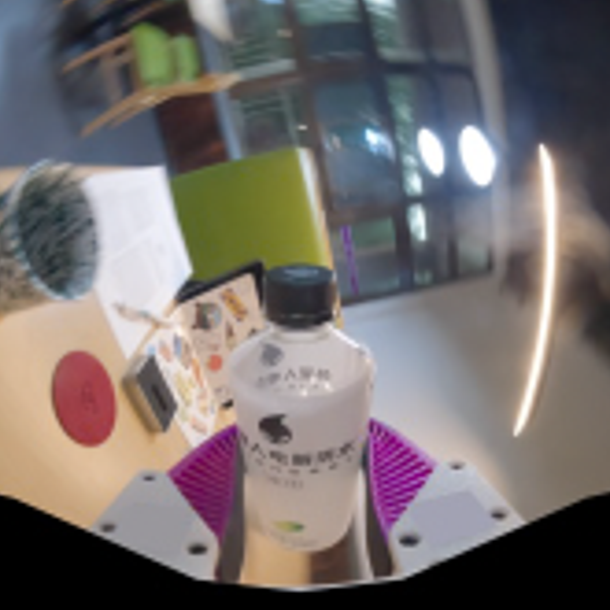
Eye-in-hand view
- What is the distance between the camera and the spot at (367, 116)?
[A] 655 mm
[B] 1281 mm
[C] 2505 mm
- [C] 2505 mm
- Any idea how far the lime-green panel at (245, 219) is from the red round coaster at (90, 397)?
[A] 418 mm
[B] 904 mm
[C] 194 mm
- [B] 904 mm
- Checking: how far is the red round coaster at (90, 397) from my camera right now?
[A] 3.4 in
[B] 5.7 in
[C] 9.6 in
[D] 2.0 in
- [C] 9.6 in
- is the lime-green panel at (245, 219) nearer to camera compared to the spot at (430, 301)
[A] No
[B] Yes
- [B] Yes
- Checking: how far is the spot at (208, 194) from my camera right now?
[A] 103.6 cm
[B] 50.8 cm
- [A] 103.6 cm
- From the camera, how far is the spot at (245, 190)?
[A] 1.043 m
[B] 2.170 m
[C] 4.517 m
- [A] 1.043 m
